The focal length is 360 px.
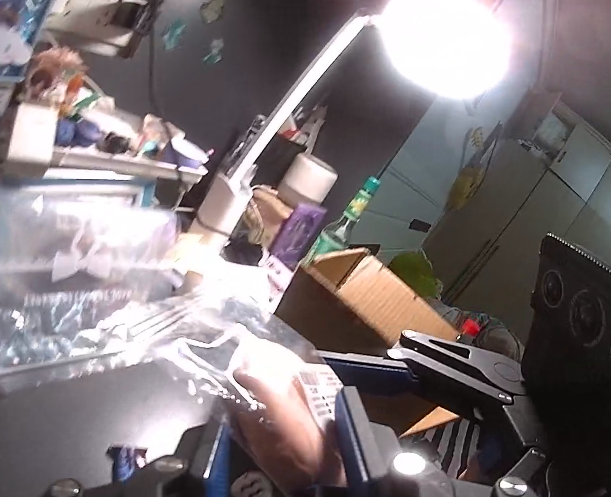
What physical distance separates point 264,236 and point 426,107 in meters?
0.408

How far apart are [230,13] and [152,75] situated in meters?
0.161

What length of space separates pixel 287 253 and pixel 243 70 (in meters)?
0.361

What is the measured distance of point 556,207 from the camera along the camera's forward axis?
7.382ft

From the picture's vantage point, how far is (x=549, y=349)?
127 millimetres

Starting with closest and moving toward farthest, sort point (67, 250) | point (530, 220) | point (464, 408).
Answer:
point (464, 408) → point (67, 250) → point (530, 220)

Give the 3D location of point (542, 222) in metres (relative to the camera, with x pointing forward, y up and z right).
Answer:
(2.313, 0.271, 1.839)

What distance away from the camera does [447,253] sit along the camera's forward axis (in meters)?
2.712

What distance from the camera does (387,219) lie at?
1.266 metres

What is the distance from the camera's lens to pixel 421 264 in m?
1.707

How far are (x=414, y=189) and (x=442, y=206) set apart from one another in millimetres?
735

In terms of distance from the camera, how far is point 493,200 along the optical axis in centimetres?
250.5

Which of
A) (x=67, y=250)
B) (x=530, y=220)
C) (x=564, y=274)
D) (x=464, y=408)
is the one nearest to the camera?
(x=564, y=274)

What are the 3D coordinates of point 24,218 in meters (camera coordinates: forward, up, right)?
(0.235, 0.037, -0.239)

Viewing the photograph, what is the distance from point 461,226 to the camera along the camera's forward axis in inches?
104.23

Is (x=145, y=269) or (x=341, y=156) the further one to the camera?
(x=341, y=156)

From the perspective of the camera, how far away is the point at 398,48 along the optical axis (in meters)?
0.441

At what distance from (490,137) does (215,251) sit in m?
2.244

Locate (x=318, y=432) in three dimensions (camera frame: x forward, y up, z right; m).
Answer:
(0.099, -0.056, 0.005)

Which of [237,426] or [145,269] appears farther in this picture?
[145,269]

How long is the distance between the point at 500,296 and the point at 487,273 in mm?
207

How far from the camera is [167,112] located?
514 millimetres

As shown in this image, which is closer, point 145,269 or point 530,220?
point 145,269
